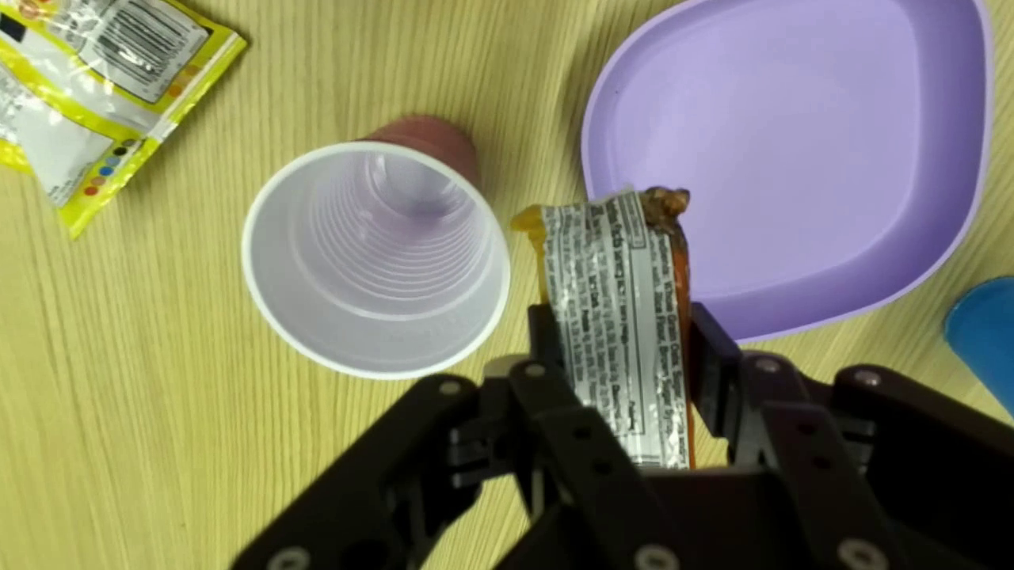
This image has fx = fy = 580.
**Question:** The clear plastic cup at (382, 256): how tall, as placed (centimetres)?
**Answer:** ~11.8 centimeters

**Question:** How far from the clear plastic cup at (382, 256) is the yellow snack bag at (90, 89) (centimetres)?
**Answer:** ~14.2 centimeters

